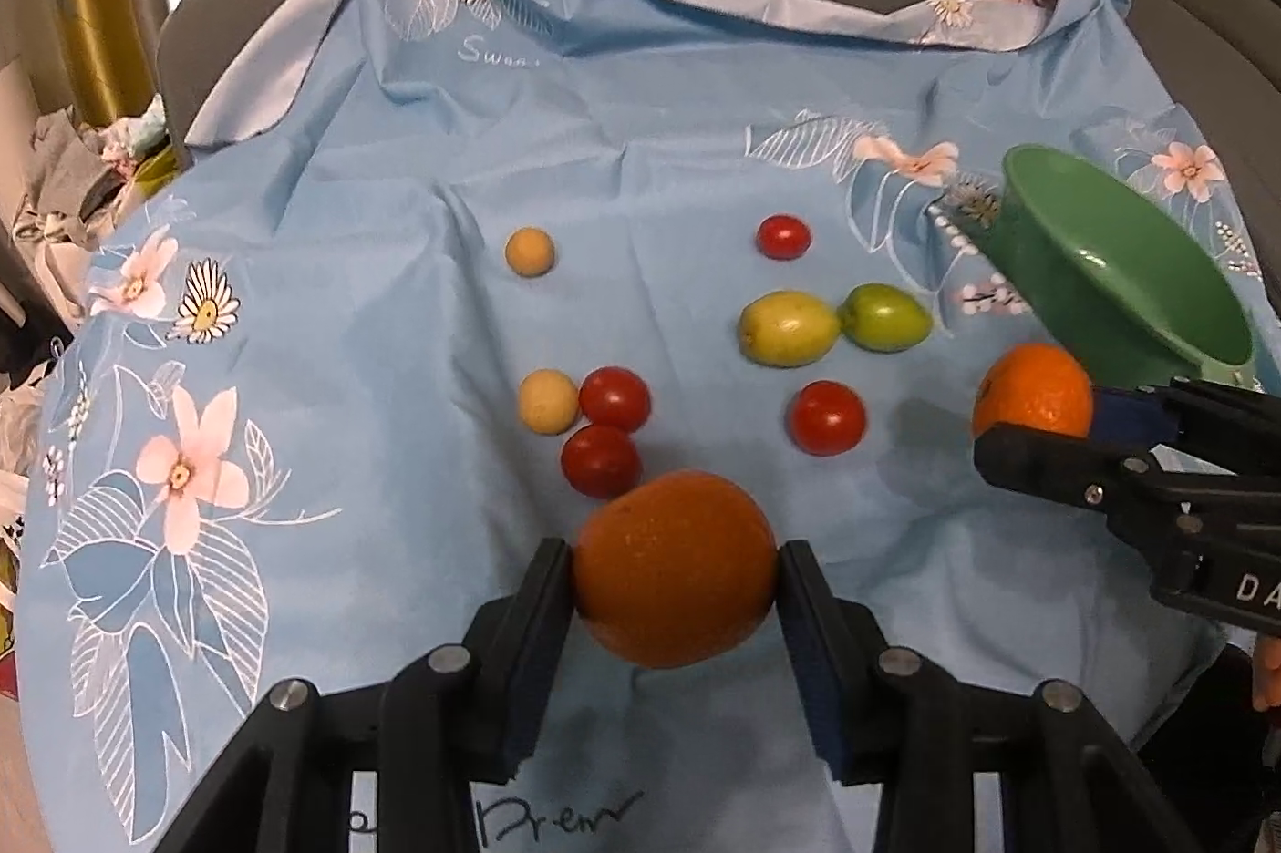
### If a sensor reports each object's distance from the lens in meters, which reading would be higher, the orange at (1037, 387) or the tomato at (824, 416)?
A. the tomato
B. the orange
A

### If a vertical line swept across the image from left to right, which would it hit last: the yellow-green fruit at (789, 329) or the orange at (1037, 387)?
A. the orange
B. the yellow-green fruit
A

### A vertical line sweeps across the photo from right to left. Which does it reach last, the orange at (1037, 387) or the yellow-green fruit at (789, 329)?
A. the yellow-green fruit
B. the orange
A

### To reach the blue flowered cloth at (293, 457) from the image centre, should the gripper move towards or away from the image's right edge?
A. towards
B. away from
B

